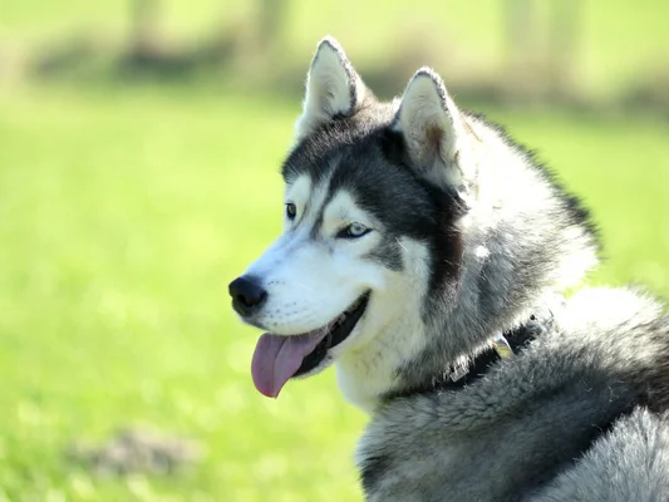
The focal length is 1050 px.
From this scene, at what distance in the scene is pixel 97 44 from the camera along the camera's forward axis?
2461 cm

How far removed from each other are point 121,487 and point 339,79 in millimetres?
2526

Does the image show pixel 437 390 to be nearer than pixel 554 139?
Yes

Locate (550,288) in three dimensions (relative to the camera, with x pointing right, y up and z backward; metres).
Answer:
(0.86, -0.15, -4.14)

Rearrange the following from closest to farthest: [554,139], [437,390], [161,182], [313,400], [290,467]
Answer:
[437,390] < [290,467] < [313,400] < [161,182] < [554,139]

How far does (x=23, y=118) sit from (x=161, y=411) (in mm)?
13850

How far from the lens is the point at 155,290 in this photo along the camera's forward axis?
419 inches

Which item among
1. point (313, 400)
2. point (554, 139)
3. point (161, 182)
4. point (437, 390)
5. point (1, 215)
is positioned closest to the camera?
point (437, 390)

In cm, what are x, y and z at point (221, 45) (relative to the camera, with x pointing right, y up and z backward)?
(-264, 479, -2451)

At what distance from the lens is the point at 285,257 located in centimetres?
417

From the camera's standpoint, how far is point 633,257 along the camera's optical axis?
12600 mm

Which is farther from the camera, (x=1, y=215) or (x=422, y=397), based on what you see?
(x=1, y=215)

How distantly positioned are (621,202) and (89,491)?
40.1 feet

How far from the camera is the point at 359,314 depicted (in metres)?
4.17

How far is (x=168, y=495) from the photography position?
5.66 m

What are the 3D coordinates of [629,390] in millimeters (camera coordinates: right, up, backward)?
(1073, -509, -3798)

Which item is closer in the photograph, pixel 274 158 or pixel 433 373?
pixel 433 373

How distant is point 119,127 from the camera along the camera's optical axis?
787 inches

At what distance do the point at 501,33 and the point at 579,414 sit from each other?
24.8 meters

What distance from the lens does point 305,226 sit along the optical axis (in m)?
4.30

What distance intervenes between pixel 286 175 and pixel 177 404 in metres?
3.11

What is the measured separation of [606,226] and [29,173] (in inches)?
331

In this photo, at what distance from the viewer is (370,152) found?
4268 millimetres
